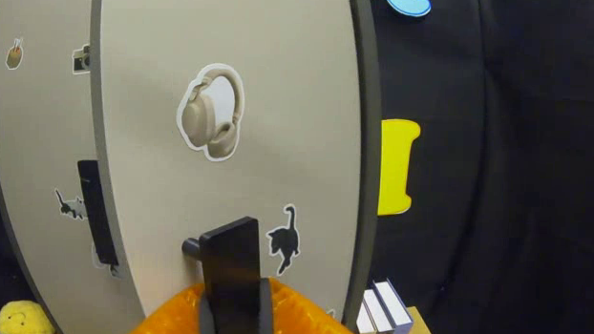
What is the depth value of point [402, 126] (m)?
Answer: Estimated at 0.707m.
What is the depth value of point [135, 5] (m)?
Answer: Estimated at 0.085m.
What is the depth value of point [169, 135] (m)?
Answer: Estimated at 0.106m.
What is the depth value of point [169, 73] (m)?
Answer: Estimated at 0.102m.
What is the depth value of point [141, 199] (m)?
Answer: Estimated at 0.101m.
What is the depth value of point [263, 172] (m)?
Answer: Estimated at 0.147m.
